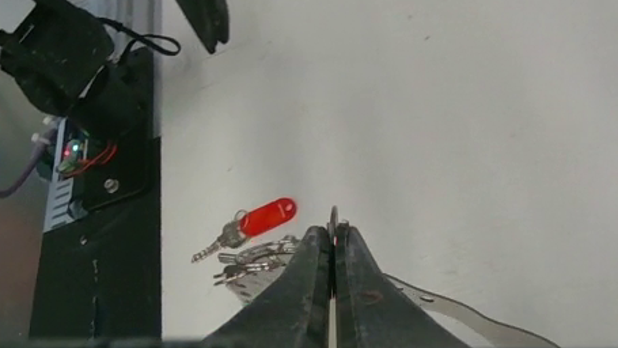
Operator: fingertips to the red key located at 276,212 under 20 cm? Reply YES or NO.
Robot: NO
